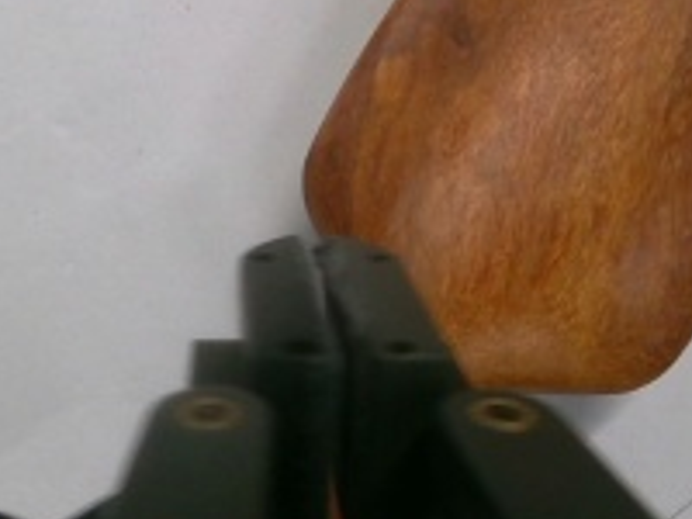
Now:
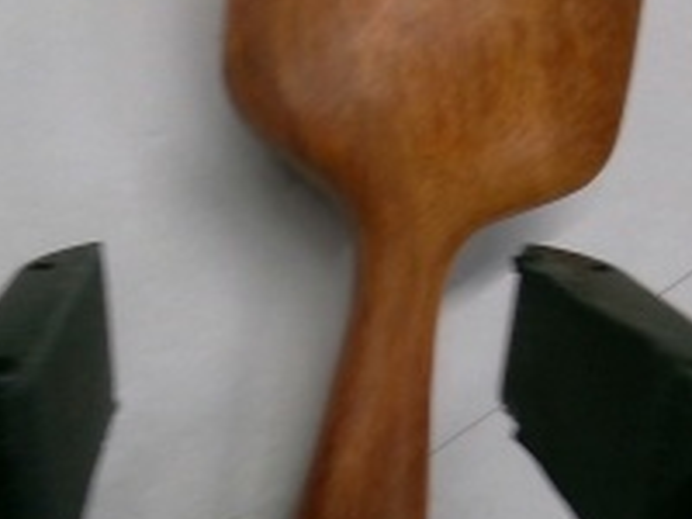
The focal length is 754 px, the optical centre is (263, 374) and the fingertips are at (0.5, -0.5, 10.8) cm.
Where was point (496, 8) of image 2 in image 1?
[583, 188]
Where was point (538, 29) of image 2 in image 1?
[619, 221]
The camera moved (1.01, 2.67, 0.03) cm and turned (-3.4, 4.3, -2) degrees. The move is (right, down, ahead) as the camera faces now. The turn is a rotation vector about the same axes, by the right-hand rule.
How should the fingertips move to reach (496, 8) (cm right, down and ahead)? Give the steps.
Match in image 1: (583, 188)
Lens distortion: small
With the camera's turn undone = (583, 188) rotated by (3.4, -4.3, 2) degrees = (530, 156)
Disparity in y = 156 - 8 = 148 px
Pixels from centre = 156 - 374 = -218 px
Depth = (focal length * move down - pixels from centre * move ahead) / disparity = (754 * 2.67 - (-218) * 0.03) / 148 = (2013.18 - (-6.54)) / 148 = 2019.72 / 148 = 13.6 cm
Right of the camera = (x - centre x) * depth / focal length = (496 - 263) * 13.6 / 754 = 4.2 cm
Down from the camera = (y - centre y) * depth / focal length = (8 - 374) * 13.6 / 754 = -6.6 cm
Offset = (right, down, depth) - fingertips = (4.2, -6.6, 13.6) - (0.5, -0.5, 10.8) = (3.7, -6.1, 2.8) cm
Between the fingers? no
